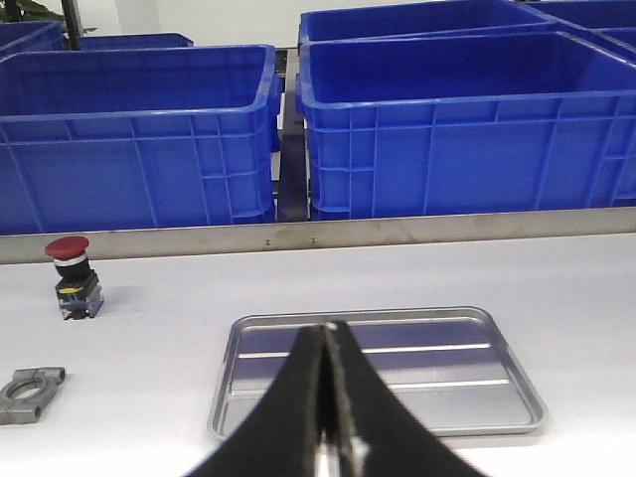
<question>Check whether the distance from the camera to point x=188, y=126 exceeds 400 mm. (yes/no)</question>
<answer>Yes.</answer>
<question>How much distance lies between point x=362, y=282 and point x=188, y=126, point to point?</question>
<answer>It comes to 254 mm.</answer>
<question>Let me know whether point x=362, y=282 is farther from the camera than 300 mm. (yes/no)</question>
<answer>Yes.</answer>
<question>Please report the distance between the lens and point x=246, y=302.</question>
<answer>500 mm.</answer>
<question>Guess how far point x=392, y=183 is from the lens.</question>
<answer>584 mm.</answer>
